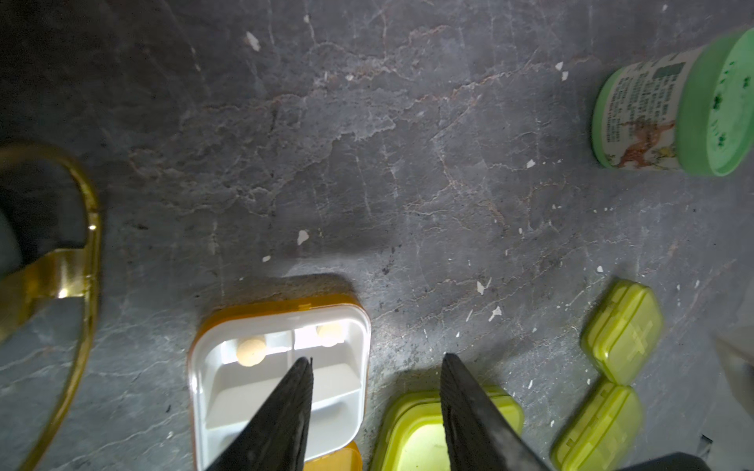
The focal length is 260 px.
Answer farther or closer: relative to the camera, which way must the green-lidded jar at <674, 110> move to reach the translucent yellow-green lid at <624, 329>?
farther

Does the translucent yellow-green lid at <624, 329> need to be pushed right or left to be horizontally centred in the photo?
left

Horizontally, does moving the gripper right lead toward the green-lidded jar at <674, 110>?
yes

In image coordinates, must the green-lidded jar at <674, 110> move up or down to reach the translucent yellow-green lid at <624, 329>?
down

